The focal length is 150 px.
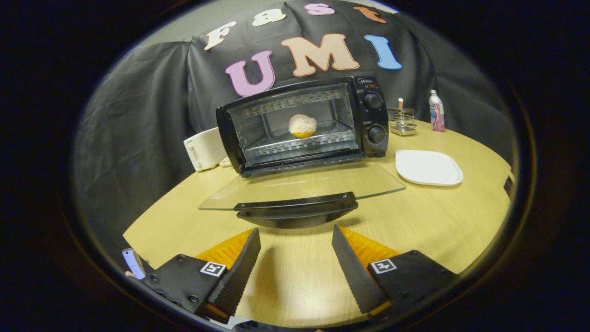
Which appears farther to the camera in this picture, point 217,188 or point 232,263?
point 217,188

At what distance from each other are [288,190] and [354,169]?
0.450 feet

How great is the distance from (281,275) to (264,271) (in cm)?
1.9

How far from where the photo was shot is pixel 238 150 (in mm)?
311

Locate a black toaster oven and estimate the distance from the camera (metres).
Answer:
(368, 115), 0.243 metres

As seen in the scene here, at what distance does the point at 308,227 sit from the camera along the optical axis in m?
0.170

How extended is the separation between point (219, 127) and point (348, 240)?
0.326 m

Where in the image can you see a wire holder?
(402, 121)

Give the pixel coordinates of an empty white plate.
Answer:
[428,167]

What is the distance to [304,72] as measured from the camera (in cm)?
58.8

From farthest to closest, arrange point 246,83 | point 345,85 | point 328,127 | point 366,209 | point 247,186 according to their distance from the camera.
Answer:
point 246,83 → point 328,127 → point 247,186 → point 345,85 → point 366,209

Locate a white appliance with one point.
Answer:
(202, 148)

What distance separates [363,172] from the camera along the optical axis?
26.8 cm

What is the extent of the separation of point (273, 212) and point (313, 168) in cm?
19.0

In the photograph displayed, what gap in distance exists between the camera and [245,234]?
12.5cm

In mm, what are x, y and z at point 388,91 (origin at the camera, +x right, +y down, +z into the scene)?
(467, -477, 572)

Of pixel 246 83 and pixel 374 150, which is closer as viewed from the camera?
pixel 374 150

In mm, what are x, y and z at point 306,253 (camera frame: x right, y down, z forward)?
(9, 99, 138)

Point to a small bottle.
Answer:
(436, 111)

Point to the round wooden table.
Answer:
[461,208]

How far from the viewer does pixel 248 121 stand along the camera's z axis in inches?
14.15

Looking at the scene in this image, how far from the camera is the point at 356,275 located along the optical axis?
6.7 centimetres

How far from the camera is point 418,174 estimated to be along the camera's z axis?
19.7cm
